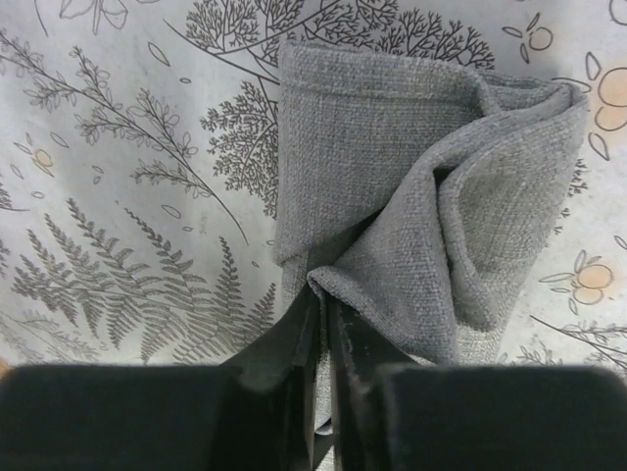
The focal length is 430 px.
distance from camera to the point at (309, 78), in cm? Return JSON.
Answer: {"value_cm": 11.0}
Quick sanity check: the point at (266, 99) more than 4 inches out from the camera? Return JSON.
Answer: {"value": true}
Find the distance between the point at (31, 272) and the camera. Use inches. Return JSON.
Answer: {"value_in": 8.7}
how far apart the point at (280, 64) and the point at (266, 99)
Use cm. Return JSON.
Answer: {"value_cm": 1.6}
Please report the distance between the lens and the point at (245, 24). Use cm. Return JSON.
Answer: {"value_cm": 12.5}
